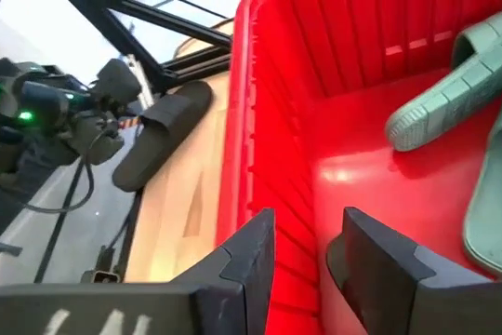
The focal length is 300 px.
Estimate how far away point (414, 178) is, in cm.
38.5
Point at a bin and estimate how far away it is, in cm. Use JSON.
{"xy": [336, 59], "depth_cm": 42.8}
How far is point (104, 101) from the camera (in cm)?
41.1
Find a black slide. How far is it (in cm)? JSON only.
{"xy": [171, 117], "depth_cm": 54.0}
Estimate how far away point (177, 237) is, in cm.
46.4
